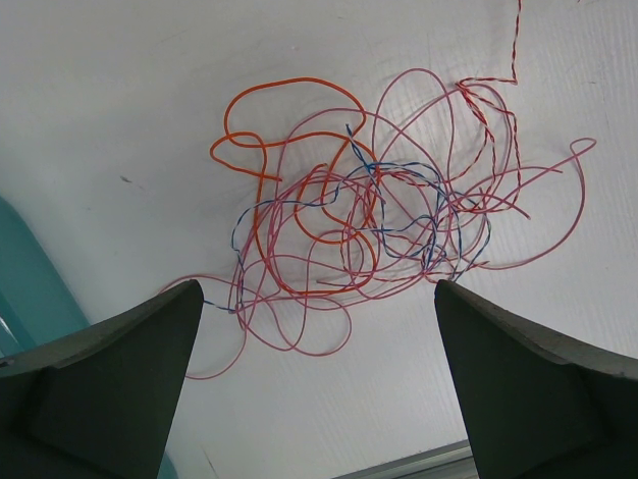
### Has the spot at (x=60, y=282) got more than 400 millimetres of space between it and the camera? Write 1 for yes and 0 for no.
0

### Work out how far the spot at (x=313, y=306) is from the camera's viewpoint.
279 millimetres

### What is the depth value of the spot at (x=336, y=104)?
242 millimetres

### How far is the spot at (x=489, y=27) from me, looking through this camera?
229 millimetres

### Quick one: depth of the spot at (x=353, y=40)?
232 millimetres

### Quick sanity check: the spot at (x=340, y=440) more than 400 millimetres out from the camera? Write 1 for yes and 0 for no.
0

